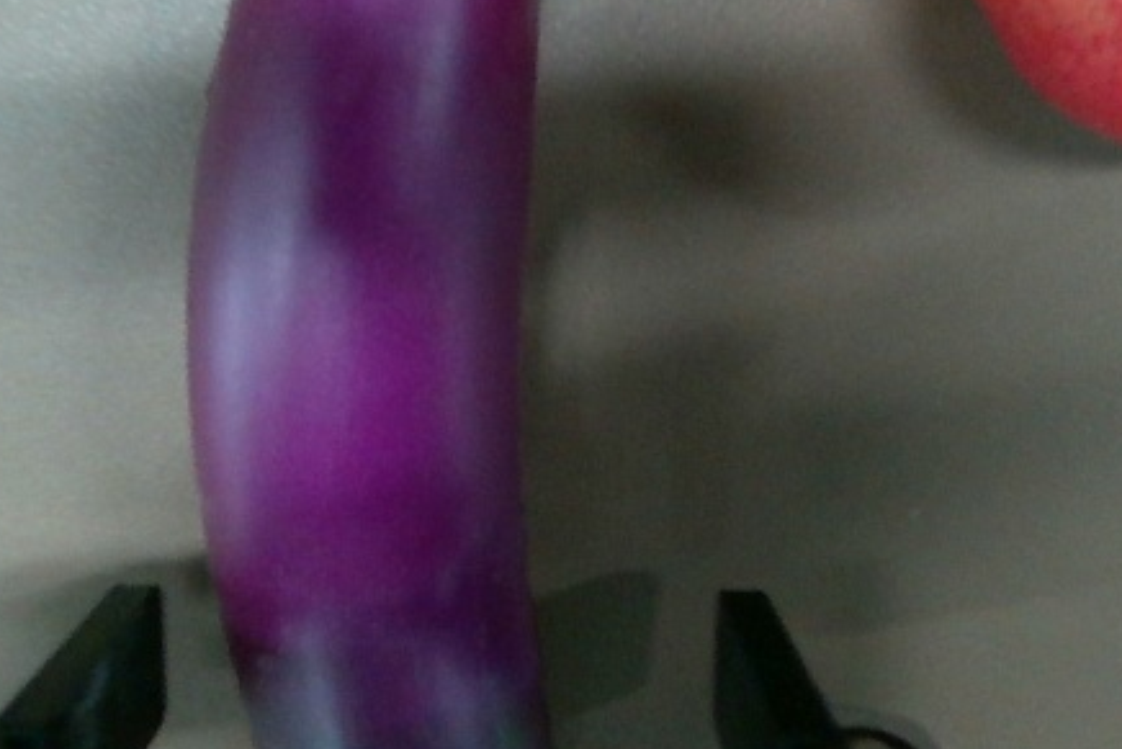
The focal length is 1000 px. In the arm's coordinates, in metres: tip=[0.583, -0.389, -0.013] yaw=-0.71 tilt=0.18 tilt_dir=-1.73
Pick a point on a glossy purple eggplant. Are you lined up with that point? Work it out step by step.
Glossy purple eggplant: at (371, 353)
Where the gripper would land: (442, 615)
Error right in the picture ≈ -0.007 m
Error up in the picture ≈ 0.061 m
Picture right, in the arm's axes = (cos(yaw), sin(yaw)) = (cos(-0.71), sin(-0.71)) = (0.758, -0.652)
Picture up, in the arm's axes = (-sin(yaw), cos(yaw)) = (0.652, 0.758)
Move = error right × picture right + error up × picture up = -0.007 × (0.758, -0.652) + 0.061 × (0.652, 0.758) = (0.034, 0.051) m
New position = tip + move = (0.583, -0.389) + (0.034, 0.051) = (0.617, -0.338) m
Length of the move = √(0.034² + 0.051²) = 0.061 m
Lined up (within 0.02 m)? 0.061 ≥ 0.02, so no
